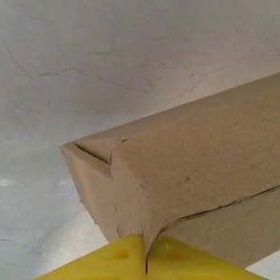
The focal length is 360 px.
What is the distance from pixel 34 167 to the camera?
0.298 metres

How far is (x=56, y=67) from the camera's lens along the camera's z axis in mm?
273

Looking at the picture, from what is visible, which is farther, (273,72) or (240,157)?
(273,72)

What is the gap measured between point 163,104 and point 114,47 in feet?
0.195

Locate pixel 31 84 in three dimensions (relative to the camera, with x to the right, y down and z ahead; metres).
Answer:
(-0.083, -0.043, 0.275)

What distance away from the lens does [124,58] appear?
0.275 metres

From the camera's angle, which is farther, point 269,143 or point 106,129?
point 106,129

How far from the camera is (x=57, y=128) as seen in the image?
0.289 meters

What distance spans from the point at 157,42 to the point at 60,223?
173 millimetres

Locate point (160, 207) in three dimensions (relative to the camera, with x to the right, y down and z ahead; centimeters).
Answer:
(0.4, 1.4, 7.7)

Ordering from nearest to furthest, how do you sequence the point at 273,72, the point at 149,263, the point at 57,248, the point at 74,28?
the point at 149,263 < the point at 74,28 < the point at 273,72 < the point at 57,248

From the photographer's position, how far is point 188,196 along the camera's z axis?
0.079 meters

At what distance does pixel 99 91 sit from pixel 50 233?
0.436ft

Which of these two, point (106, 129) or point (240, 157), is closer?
point (240, 157)

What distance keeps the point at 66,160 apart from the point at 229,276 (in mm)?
235

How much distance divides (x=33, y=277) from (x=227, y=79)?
244mm

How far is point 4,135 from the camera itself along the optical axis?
11.28 inches

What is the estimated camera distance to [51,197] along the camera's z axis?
308 mm

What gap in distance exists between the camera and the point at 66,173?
0.302 m

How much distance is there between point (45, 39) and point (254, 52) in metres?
0.162

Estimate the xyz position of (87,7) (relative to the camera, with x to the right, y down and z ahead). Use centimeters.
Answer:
(-3.9, -9.7, 26.1)

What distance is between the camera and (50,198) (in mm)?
308

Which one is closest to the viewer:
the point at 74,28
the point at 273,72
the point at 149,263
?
the point at 149,263
